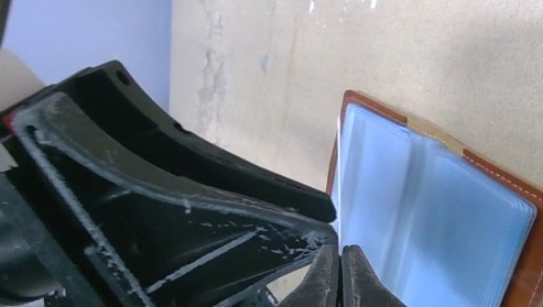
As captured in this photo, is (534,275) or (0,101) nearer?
(534,275)

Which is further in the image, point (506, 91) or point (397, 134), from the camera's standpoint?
point (397, 134)

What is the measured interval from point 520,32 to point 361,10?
4.36 inches

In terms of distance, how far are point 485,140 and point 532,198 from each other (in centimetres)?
3.6

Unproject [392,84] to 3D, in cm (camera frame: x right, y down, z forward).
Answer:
(6.2, -3.5, 24.3)

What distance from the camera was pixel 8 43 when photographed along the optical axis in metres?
0.668

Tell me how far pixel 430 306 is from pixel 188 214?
11.3 cm

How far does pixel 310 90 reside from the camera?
1.072 feet

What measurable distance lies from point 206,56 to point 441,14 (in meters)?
0.366

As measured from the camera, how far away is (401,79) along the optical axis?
23.6 centimetres

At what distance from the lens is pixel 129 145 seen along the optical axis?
215mm

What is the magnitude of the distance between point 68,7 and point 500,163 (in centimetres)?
63.9

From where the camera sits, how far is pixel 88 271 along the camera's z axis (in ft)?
0.618

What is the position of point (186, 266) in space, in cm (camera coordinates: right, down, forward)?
(-3.4, 4.6, 19.7)

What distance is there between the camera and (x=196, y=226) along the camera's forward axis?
0.192 meters

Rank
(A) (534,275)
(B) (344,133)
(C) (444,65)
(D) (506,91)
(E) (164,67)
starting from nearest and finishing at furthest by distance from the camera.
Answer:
(A) (534,275) < (D) (506,91) < (C) (444,65) < (B) (344,133) < (E) (164,67)

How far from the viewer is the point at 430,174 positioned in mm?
201

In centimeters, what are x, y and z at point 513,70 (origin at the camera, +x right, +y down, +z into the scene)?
(9.2, -3.2, 17.3)

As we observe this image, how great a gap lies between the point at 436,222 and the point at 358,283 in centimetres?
10.8

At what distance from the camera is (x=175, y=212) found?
189 millimetres

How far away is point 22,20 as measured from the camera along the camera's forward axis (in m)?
0.668

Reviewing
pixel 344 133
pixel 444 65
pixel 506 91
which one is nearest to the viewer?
pixel 506 91

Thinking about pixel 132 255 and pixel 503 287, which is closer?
pixel 503 287
